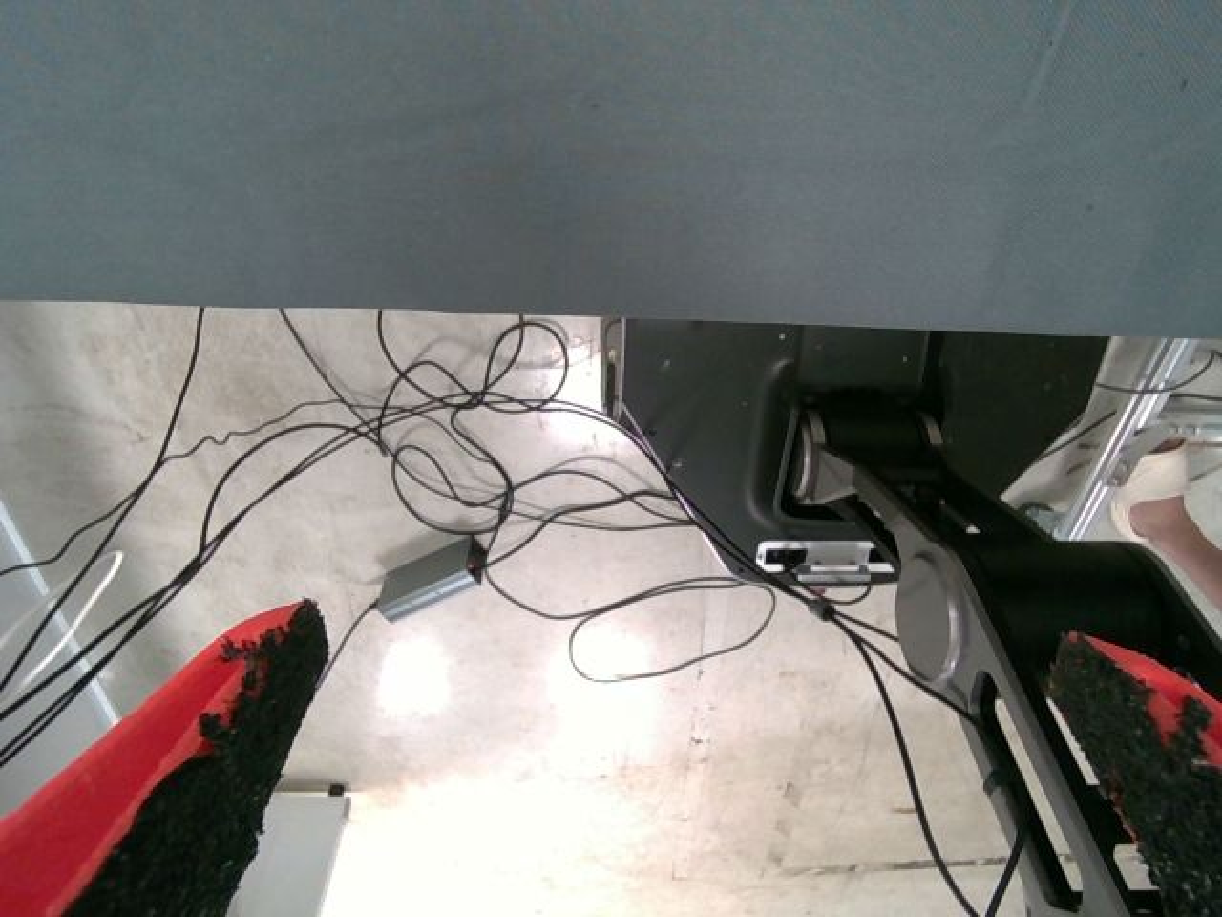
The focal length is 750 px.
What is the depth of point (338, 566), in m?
1.468
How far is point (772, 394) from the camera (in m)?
0.930
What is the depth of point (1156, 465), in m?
1.267
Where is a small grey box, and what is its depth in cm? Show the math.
Pixel: (447, 572)
Edge pixels: (379, 601), (483, 554)
Span in pixels = √((483 - 379)² + (601 - 554)²) = 114 px
Actual span ≈ 21.5 cm
Distance = focal length · actual span / span in pixels = 750 · 21.5 / 114 = 141.4 cm
